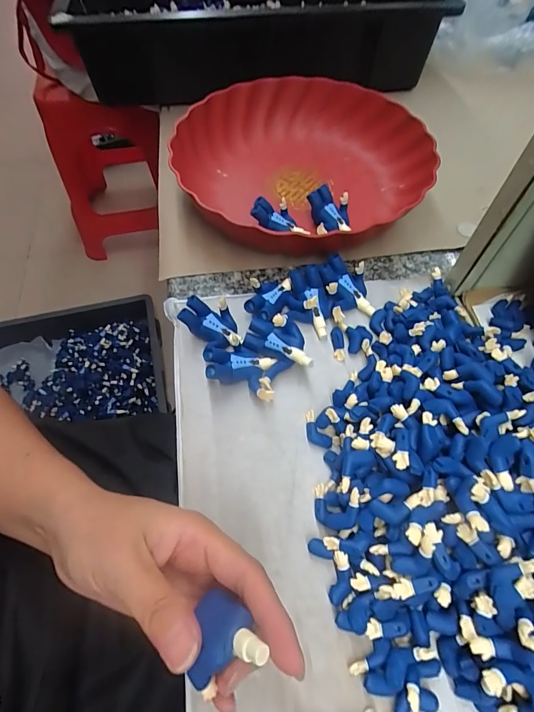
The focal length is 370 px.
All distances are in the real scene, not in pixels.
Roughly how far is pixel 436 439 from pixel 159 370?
88.3 cm

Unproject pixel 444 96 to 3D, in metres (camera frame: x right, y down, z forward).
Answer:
(0.242, -0.354, 0.501)

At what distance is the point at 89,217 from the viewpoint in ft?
4.169

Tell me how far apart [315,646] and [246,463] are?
0.106 m

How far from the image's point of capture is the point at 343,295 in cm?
29.9

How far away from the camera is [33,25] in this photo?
2.751ft

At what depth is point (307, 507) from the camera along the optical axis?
0.769 feet

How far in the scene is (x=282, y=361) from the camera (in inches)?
10.71

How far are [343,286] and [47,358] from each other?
1.046m

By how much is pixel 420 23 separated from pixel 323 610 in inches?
22.25

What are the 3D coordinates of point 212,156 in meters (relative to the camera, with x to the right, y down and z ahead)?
(-0.058, -0.210, 0.389)

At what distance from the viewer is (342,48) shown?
0.451m

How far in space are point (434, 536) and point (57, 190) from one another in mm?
1496

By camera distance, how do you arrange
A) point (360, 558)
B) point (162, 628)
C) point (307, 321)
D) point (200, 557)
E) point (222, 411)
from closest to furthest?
point (162, 628) < point (200, 557) < point (360, 558) < point (222, 411) < point (307, 321)

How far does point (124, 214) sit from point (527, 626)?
4.518ft

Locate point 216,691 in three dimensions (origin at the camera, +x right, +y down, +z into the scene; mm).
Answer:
(-22, 143, 157)

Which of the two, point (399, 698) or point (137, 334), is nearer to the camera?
point (399, 698)

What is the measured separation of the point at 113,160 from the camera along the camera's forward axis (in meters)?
1.461

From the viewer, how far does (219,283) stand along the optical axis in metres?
0.323

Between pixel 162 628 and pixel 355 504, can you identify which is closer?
pixel 162 628

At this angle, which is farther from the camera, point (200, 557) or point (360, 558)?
point (360, 558)

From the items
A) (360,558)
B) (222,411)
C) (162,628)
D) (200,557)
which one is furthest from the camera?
(222,411)

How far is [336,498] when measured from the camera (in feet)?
0.735
